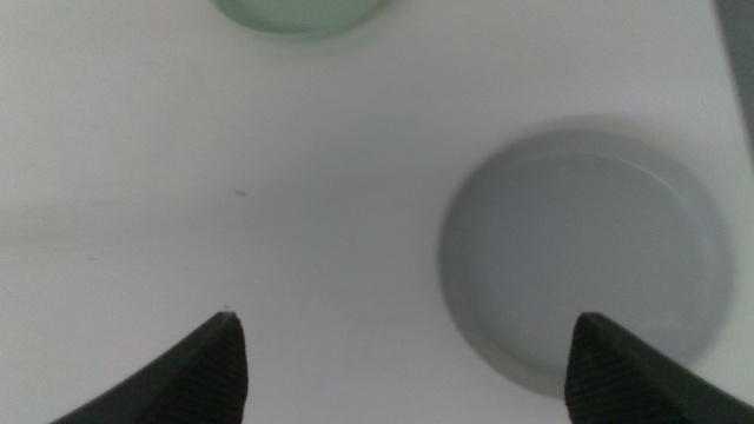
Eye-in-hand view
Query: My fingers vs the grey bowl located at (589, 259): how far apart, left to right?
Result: Right: 5.4 inches.
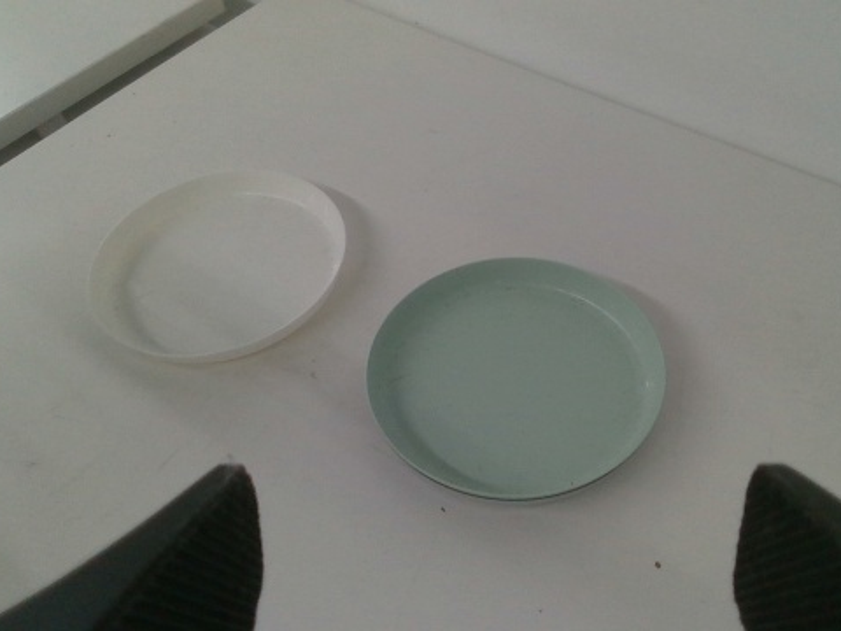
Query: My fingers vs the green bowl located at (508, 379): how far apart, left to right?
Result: Right: 1.0 inches.
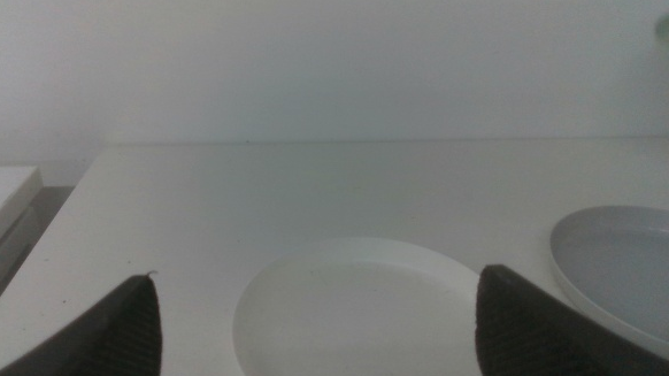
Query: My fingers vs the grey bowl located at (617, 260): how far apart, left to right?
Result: Right: 10.2 inches.
